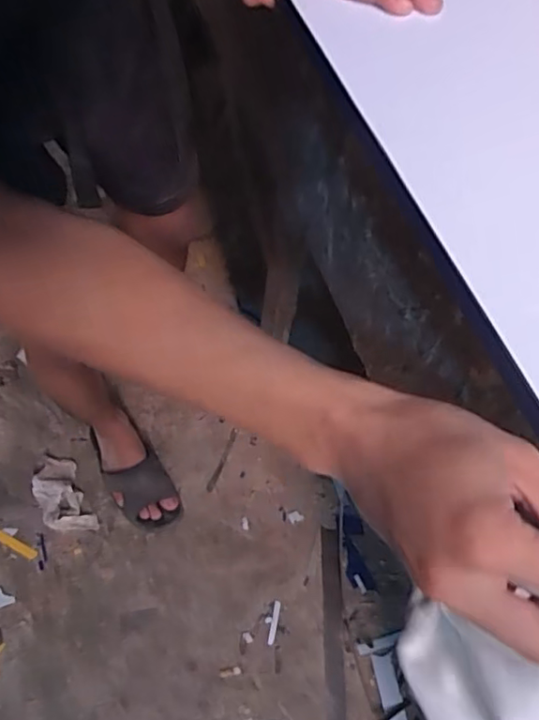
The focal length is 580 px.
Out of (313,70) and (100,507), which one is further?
(100,507)

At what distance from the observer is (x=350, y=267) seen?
64.5cm

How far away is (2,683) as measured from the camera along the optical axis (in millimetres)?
909

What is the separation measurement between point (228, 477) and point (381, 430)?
2.995 ft

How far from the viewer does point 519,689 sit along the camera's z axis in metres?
0.254

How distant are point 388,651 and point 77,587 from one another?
22.54 inches

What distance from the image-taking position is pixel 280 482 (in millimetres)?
1151

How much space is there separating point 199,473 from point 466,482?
0.949 meters

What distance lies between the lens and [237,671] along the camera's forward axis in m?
0.959

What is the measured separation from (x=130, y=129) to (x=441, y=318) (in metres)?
0.380

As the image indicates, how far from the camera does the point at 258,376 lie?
0.288 metres

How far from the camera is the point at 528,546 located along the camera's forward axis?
222mm

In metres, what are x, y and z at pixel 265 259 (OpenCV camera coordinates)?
(-0.007, -0.151, 0.926)

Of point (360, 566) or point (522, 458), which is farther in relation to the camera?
point (360, 566)

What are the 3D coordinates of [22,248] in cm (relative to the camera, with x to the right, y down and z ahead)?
(-12.3, -5.5, 29.1)

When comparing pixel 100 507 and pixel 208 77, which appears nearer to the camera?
pixel 208 77

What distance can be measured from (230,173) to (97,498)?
644mm

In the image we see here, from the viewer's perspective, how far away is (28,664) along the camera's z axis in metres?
0.929

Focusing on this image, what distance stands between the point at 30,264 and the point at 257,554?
0.890 metres

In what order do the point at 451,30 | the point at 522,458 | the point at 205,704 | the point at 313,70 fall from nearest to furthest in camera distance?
the point at 522,458 < the point at 313,70 < the point at 451,30 < the point at 205,704

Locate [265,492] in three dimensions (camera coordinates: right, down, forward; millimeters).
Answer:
(-8, 266, 1138)

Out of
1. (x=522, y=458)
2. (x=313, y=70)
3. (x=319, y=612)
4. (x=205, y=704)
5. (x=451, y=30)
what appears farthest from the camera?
(x=319, y=612)

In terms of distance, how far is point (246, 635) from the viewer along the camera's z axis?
0.994 m
